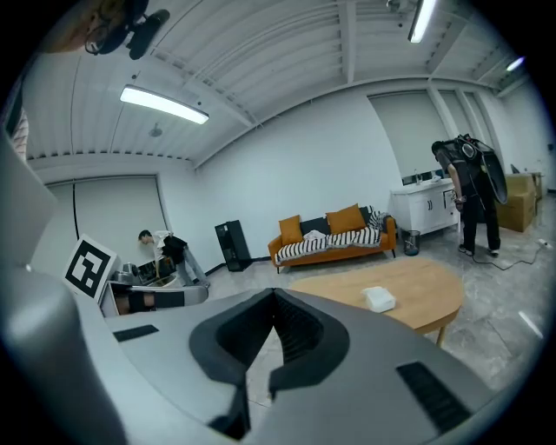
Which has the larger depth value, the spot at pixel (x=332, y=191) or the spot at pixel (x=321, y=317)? The spot at pixel (x=332, y=191)
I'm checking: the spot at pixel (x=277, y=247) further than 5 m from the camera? No
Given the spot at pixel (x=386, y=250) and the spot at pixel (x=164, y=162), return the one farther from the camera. The spot at pixel (x=164, y=162)
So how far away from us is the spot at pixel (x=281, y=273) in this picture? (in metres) 2.04 m
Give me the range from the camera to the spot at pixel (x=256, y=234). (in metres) 2.74 m
